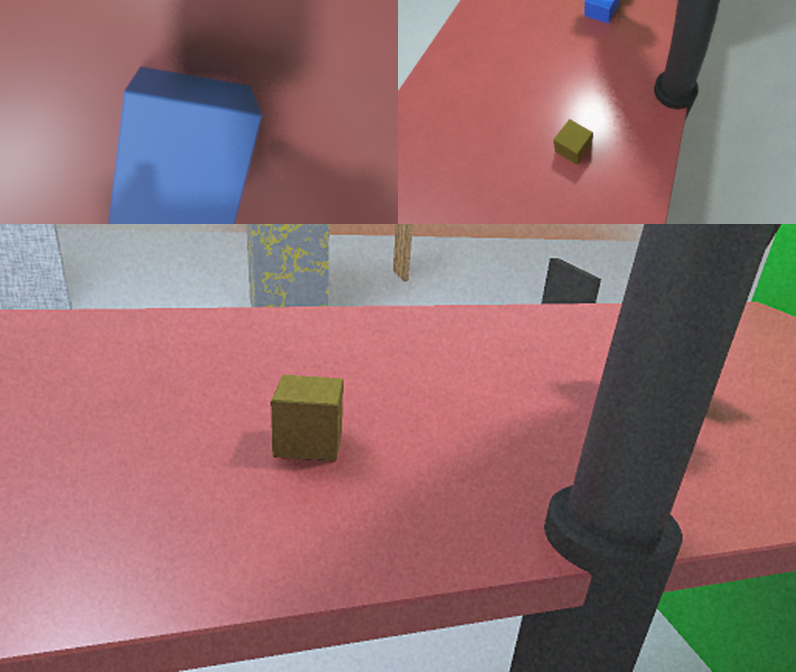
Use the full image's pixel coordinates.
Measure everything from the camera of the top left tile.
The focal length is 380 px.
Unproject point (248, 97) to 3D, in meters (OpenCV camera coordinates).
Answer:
(0.025, -0.008, 0.193)

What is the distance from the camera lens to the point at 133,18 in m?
0.203

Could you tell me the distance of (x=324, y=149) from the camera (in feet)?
0.747

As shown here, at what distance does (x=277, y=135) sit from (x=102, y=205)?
0.386 feet

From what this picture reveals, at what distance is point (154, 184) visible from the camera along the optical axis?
0.602 ft

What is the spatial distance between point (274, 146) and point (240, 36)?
68 millimetres

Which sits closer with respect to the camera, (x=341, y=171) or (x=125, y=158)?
(x=125, y=158)

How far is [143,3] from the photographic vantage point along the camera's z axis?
200 mm

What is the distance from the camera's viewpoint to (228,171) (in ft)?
0.592

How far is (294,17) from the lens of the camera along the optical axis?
0.661ft

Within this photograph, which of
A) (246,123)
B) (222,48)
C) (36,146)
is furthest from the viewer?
(36,146)

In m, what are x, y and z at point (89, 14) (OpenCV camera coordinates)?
(-0.058, -0.052, 0.202)

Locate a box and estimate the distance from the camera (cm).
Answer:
[182,152], 17.7 cm

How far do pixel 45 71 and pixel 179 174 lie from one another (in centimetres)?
9.7

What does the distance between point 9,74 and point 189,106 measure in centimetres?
11.3

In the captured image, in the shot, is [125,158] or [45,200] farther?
[45,200]

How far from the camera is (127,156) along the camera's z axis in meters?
0.178

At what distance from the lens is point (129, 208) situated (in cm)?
18.8
